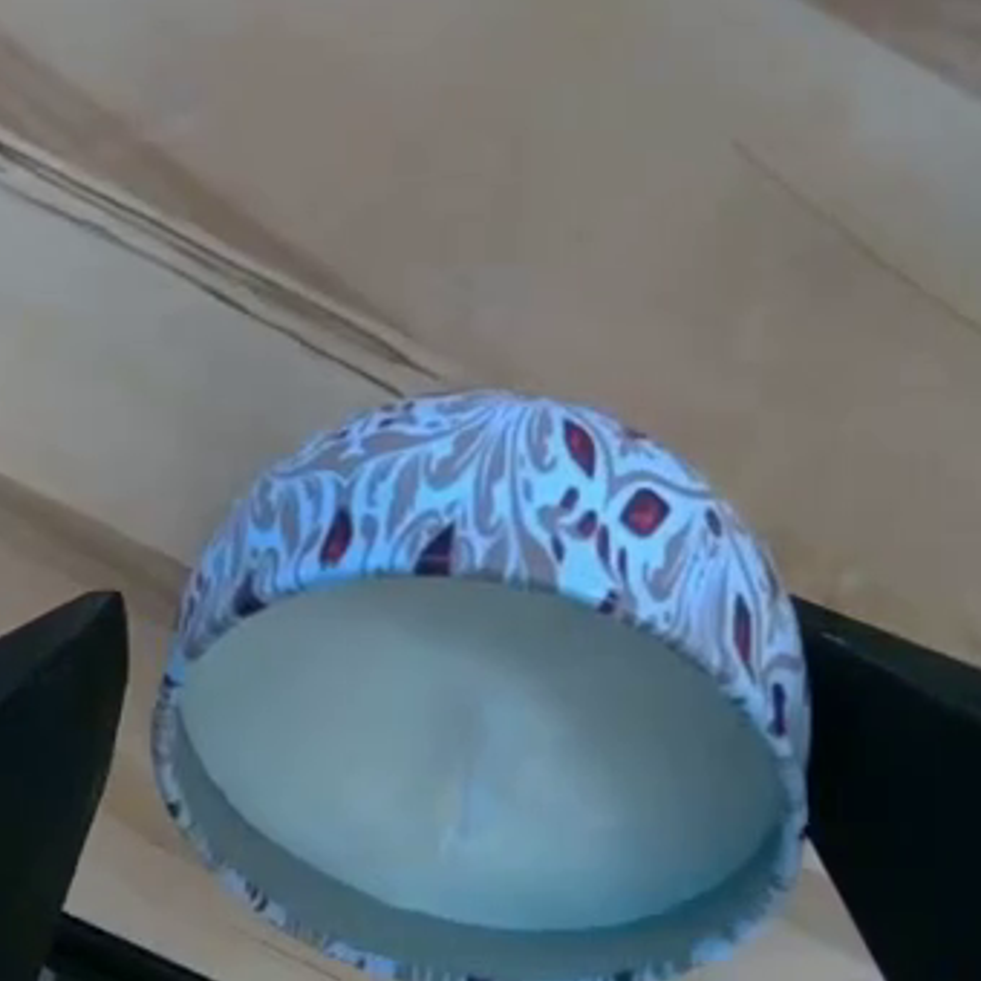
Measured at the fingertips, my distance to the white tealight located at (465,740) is 1.7 cm.
